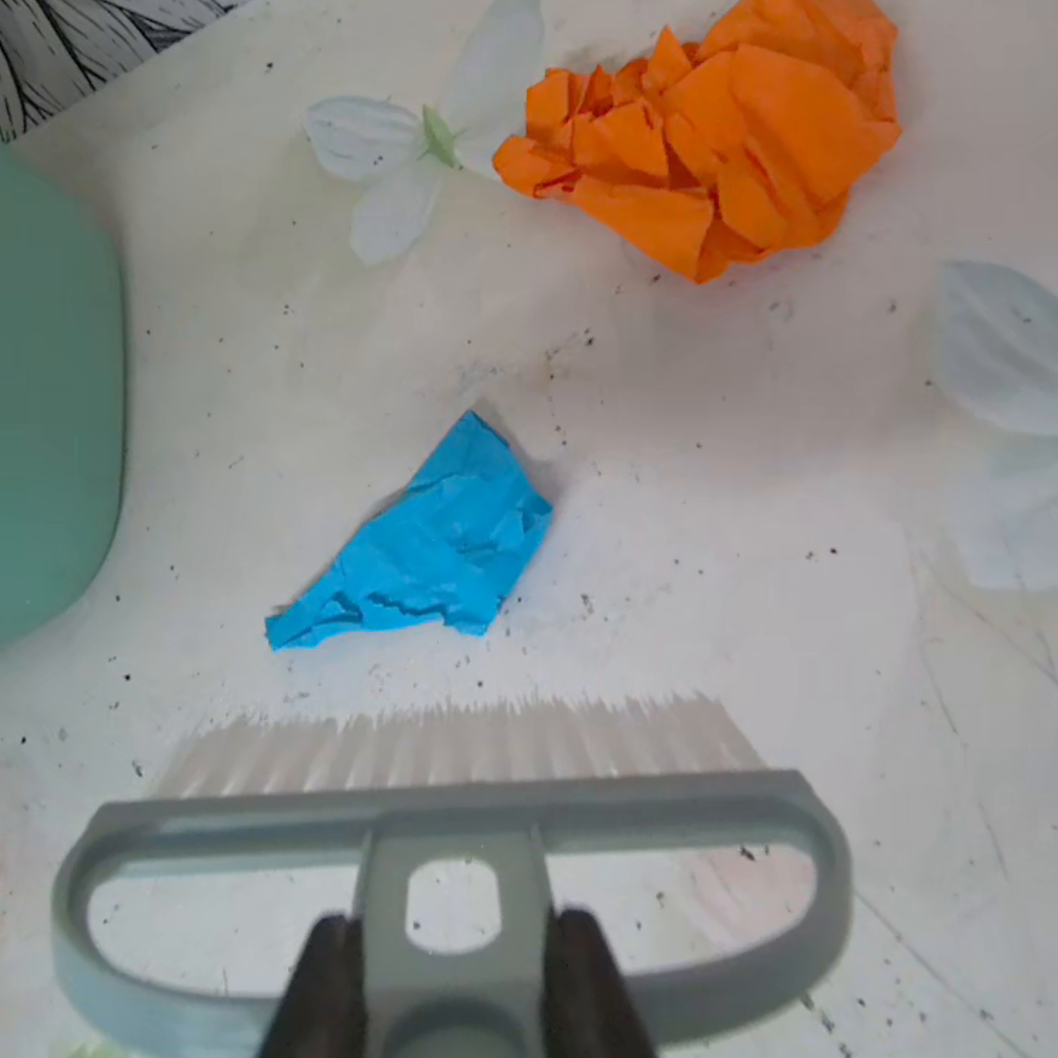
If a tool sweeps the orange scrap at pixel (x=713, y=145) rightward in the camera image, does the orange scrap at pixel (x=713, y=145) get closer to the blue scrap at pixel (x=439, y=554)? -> no
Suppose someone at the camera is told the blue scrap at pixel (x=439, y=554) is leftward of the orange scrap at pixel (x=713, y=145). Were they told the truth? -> yes
